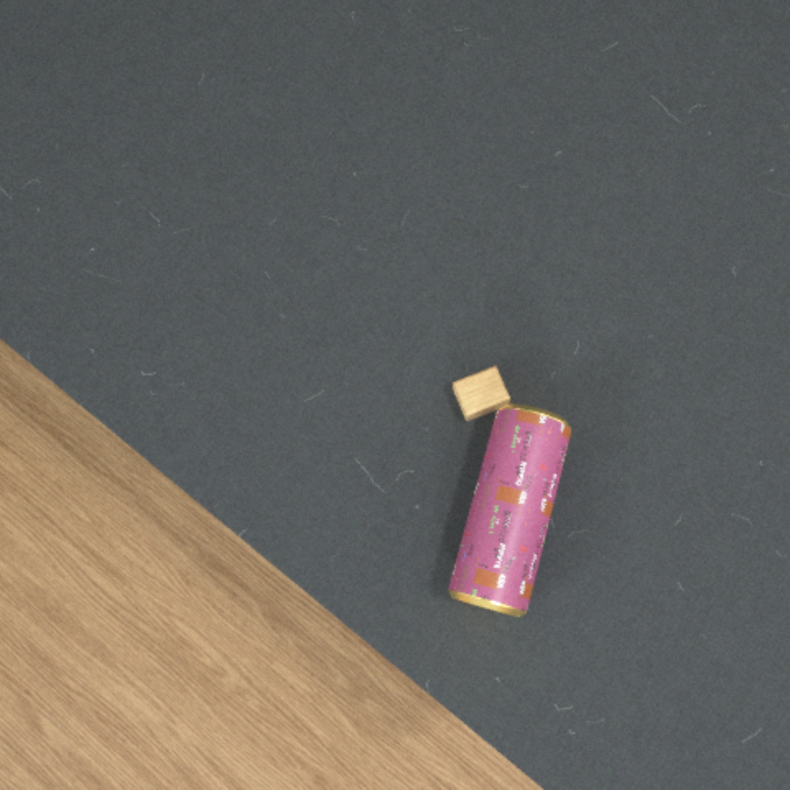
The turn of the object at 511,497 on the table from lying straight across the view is 73°.
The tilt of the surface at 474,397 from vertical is 90°.
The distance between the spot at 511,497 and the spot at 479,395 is 3 inches.
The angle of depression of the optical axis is 75°.
